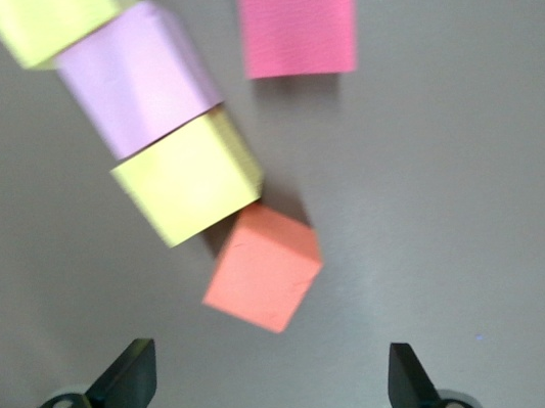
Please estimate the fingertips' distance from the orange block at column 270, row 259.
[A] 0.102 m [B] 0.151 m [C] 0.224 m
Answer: [A] 0.102 m
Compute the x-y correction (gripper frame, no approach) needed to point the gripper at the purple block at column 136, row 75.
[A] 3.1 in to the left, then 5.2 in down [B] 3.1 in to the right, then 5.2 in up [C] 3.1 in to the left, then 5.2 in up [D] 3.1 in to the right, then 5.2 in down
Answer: [C] 3.1 in to the left, then 5.2 in up
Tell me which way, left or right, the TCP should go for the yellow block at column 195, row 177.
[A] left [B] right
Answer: [A] left
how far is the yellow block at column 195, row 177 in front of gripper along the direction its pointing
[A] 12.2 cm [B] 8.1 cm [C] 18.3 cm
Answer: [B] 8.1 cm
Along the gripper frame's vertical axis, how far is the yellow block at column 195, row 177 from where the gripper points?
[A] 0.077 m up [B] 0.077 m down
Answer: [A] 0.077 m up
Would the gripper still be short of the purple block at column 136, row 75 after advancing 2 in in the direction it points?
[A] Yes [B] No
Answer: [A] Yes
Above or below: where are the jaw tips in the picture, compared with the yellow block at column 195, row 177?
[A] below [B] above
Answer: [A] below
